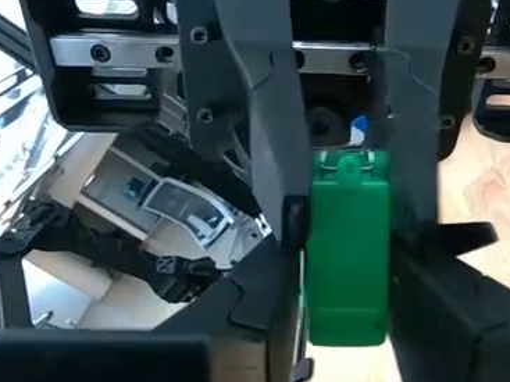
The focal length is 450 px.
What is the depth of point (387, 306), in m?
0.089
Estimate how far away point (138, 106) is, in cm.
16.0
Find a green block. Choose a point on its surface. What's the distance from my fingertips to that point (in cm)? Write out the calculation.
Where the fingertips would meet: at (335, 236), depth: about 10.9 cm
Green block: at (348, 241), depth: about 8.8 cm
Forward = object depth - fingertip depth = 8.8 - 10.9 = -2.1 cm
Right of the fingertips: about 0.0 cm
Down from the fingertips: about -0.3 cm
Total distance = sqrt(forward^2 + right^2 + down^2) = sqrt((-2.1)^2 + 0.0^2 + (-0.3)^2) = 2.1 cm
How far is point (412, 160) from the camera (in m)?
0.090
